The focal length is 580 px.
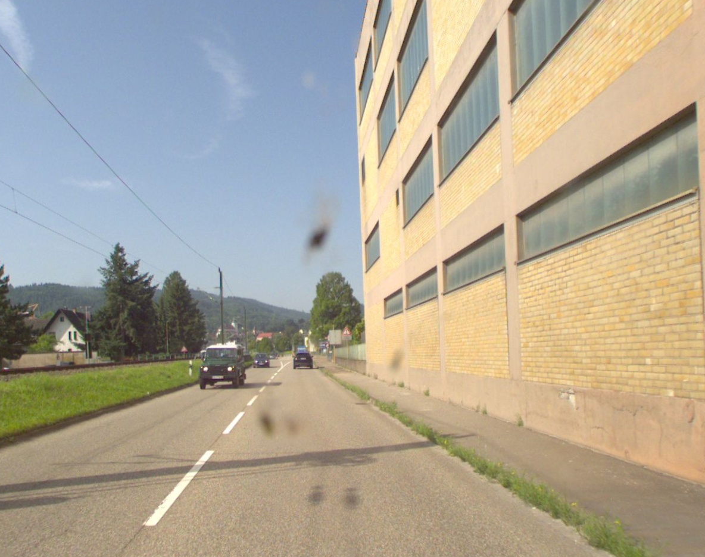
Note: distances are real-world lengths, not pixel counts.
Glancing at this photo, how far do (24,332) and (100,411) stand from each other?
3755 centimetres

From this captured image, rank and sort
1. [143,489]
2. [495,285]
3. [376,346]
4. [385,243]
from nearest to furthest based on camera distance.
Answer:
[143,489] → [495,285] → [385,243] → [376,346]

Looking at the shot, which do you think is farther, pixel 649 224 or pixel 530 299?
pixel 530 299

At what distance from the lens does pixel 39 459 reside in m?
7.97

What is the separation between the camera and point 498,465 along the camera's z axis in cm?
675

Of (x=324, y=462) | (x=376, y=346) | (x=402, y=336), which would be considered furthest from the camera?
(x=376, y=346)

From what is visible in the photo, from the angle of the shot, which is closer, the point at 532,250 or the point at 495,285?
the point at 532,250

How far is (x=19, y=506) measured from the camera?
533 cm

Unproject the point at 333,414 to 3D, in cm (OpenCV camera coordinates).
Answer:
(-53, 333, 1394)

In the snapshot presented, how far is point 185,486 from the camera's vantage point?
6.25m

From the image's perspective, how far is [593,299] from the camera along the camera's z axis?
8.28 meters

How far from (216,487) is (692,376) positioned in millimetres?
5173

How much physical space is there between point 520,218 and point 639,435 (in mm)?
4954

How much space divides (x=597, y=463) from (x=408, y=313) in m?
14.0

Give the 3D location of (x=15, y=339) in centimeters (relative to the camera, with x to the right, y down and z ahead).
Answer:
(-2922, 512, 4645)

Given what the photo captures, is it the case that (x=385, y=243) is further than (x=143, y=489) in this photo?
Yes

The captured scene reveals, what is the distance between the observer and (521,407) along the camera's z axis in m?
10.7

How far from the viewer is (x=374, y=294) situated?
29.8 m

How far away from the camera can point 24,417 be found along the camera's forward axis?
11.0 meters

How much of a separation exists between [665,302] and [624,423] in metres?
1.66

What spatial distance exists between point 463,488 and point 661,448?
2281mm

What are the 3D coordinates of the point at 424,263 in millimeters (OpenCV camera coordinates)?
(2092, -351, 18332)

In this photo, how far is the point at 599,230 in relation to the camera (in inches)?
321
